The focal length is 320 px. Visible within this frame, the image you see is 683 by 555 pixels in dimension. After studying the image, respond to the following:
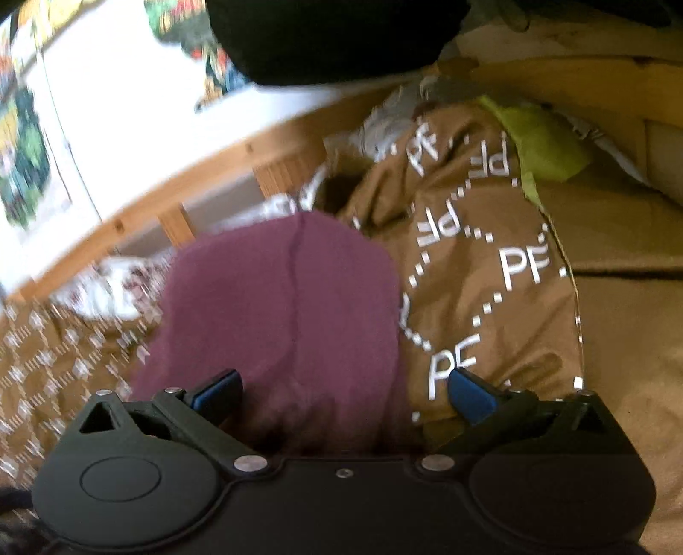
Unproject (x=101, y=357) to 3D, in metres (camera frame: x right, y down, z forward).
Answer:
(-0.369, 0.095, 0.367)

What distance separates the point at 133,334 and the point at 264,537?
1.286ft

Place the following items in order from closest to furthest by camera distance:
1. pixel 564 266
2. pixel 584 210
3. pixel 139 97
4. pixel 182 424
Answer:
1. pixel 182 424
2. pixel 564 266
3. pixel 584 210
4. pixel 139 97

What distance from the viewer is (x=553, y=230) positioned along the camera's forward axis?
16.4 cm

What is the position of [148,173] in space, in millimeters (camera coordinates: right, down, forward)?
(-379, -231, 490)

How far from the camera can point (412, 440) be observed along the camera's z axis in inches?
5.90

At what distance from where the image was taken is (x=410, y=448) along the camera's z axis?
0.15 m

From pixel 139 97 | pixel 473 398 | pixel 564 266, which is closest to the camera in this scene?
pixel 473 398

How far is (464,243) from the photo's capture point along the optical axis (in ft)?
0.64

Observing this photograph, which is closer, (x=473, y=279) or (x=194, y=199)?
(x=473, y=279)

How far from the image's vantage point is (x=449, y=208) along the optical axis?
8.46 inches

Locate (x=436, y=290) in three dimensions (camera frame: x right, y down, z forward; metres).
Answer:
(0.056, -0.003, 0.196)

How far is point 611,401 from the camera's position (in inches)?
3.63

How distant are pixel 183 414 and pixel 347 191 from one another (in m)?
0.22

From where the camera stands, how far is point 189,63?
0.40m

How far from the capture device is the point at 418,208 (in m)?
0.23

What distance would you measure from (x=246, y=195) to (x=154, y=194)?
0.548 ft

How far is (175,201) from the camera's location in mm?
467

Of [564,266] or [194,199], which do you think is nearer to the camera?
[564,266]

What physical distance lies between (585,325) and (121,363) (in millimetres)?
484

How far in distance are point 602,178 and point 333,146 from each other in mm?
382

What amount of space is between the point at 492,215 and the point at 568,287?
78 mm

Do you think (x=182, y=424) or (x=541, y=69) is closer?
(x=182, y=424)
